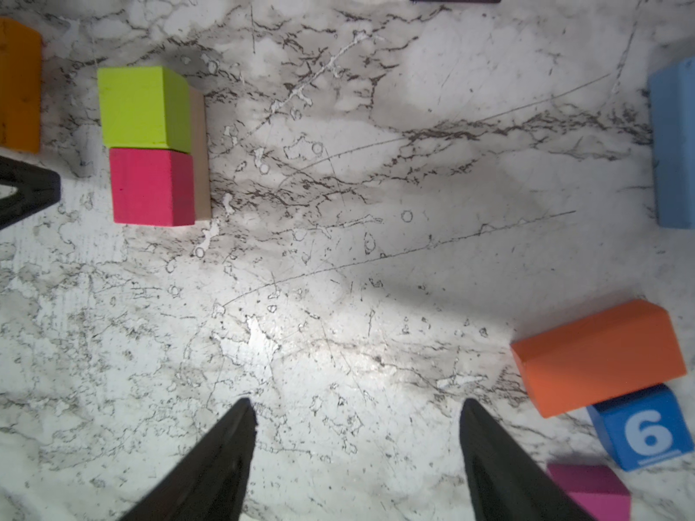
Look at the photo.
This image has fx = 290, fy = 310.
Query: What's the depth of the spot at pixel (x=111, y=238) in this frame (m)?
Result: The camera is 0.169 m from the spot at pixel (x=111, y=238).
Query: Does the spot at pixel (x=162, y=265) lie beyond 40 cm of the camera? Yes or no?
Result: No.
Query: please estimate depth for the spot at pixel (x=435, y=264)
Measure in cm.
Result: That's 14.1 cm.
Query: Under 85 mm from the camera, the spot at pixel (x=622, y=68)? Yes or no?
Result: No.
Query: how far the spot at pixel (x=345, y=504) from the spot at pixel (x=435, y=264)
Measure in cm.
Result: The distance is about 14.0 cm.
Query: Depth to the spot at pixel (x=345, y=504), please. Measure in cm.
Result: 17.2 cm or so.
